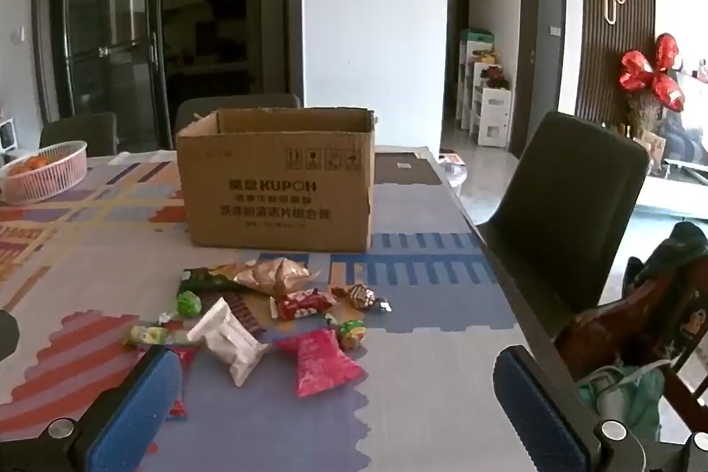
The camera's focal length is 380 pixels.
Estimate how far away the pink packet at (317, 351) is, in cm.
30.5
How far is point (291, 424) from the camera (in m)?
0.259
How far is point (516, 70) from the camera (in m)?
3.164
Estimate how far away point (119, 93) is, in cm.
172.5
